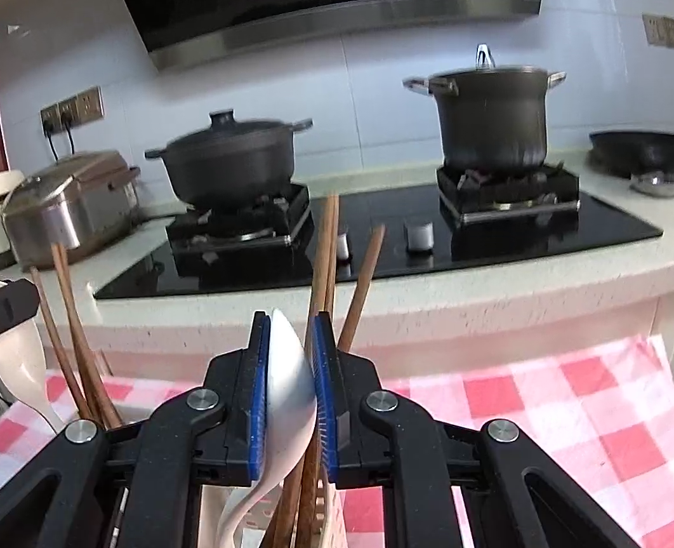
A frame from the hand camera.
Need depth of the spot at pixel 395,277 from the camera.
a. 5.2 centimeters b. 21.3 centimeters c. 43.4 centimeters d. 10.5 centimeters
c
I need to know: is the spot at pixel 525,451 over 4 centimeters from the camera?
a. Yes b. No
a
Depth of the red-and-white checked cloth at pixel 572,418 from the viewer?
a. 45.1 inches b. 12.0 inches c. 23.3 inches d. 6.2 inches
b
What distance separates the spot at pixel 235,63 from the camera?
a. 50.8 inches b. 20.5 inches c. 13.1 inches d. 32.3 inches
d
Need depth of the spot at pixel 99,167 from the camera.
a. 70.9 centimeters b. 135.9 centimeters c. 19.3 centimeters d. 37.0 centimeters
a
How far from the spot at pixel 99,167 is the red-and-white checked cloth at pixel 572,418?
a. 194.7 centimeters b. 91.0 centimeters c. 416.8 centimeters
b
